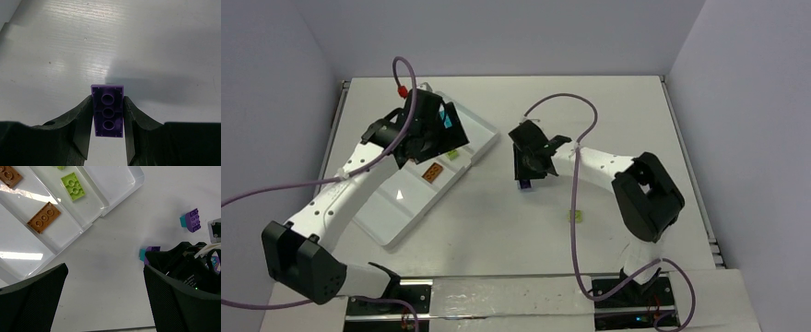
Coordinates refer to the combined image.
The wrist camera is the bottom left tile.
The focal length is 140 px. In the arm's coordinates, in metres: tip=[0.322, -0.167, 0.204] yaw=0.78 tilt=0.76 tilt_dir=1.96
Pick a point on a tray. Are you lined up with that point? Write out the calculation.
Tray: at (117, 179)
Spot straight below the gripper: (80, 242)
Offset right in the picture ~ 0.088 m
Offset up in the picture ~ 0.150 m
Picture right, in the arm's axes = (cos(yaw), sin(yaw)) = (cos(0.78), sin(0.78)) = (0.711, 0.703)
Picture up, in the arm's axes = (-sin(yaw), cos(yaw)) = (-0.703, 0.711)
Move = offset right * picture right + offset up * picture up = 0.088 * (0.711, 0.703) + 0.150 * (-0.703, 0.711) = (-0.043, 0.169) m
Goal = tip + move = (0.322, -0.167) + (-0.043, 0.169) = (0.279, 0.002) m
Distance to move = sqrt((-0.043)**2 + 0.169**2) = 0.174 m
Lined up (within 0.02 m)? 0.174 >= 0.02, so no
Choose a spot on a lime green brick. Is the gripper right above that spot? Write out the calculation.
Lime green brick: at (73, 187)
Spot straight below the gripper: (80, 242)
Offset right in the picture ~ -0.015 m
Offset up in the picture ~ 0.119 m
Picture right, in the arm's axes = (cos(yaw), sin(yaw)) = (cos(0.78), sin(0.78)) = (0.711, 0.703)
Picture up, in the arm's axes = (-sin(yaw), cos(yaw)) = (-0.703, 0.711)
Move = offset right * picture right + offset up * picture up = -0.015 * (0.711, 0.703) + 0.119 * (-0.703, 0.711) = (-0.094, 0.074) m
Goal = tip + move = (0.322, -0.167) + (-0.094, 0.074) = (0.228, -0.093) m
Distance to move = sqrt((-0.094)**2 + 0.074**2) = 0.120 m
Lined up (within 0.02 m)? 0.120 >= 0.02, so no
